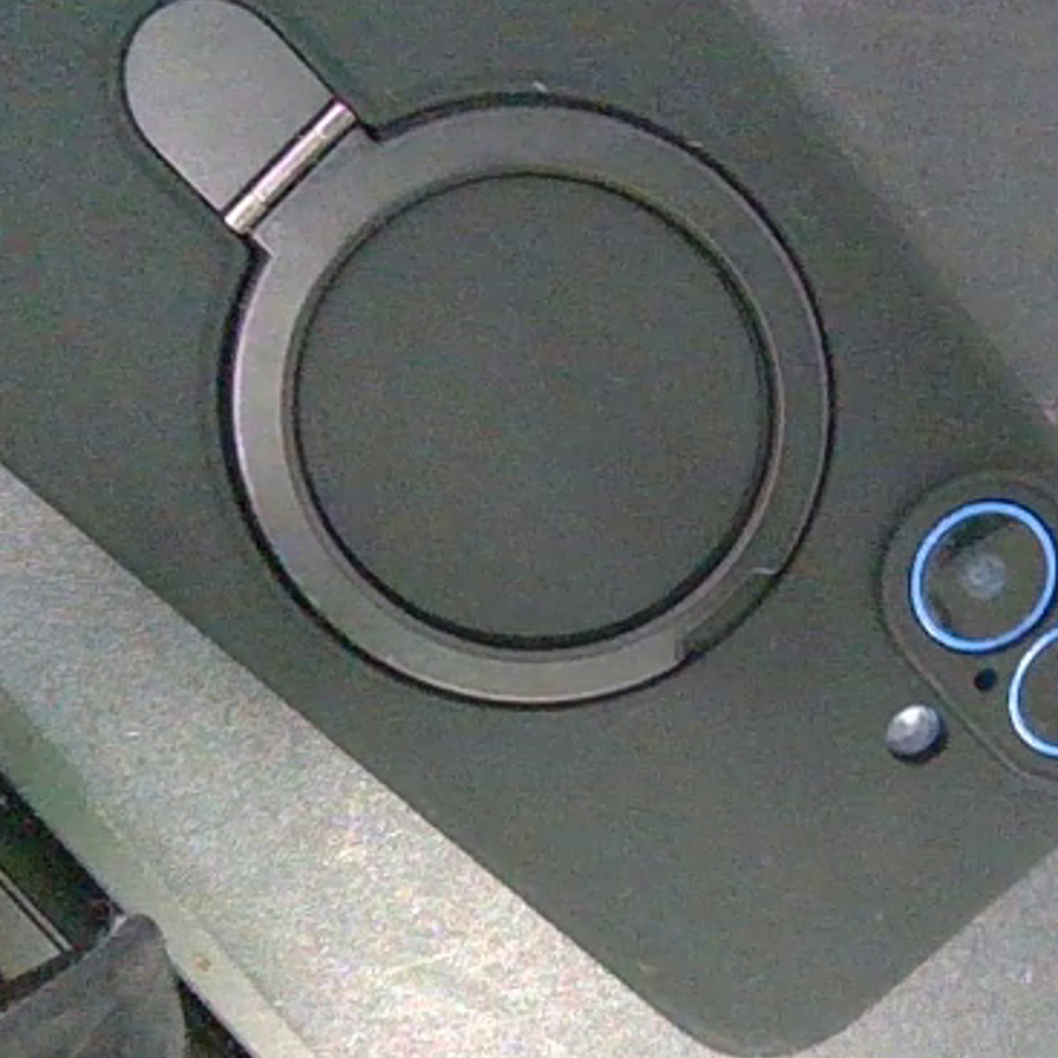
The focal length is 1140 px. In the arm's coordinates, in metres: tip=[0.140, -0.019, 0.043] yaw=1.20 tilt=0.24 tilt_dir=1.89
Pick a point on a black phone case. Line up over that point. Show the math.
Black phone case: pixel (716, 825)
Where the gripper would land: (635, 785)
Error right in the picture ≈ 0.009 m
Error up in the picture ≈ -0.006 m
Picture right, in the arm's axes = (cos(yaw), sin(yaw)) = (cos(1.20), sin(1.20)) = (0.362, 0.932)
Picture up, in the arm's axes = (-sin(yaw), cos(yaw)) = (-0.932, 0.362)
Move = error right × picture right + error up × picture up = 0.009 × (0.362, 0.932) + (-0.006) × (-0.932, 0.362) = (0.009, 0.006) m
New position = tip + move = (0.140, -0.019) + (0.009, 0.006) = (0.149, -0.013) m
Length of the move = √(0.009² + 0.006²) = 0.011 m
Already lined up (within 0.02 m)? 0.011 < 0.02, so yes
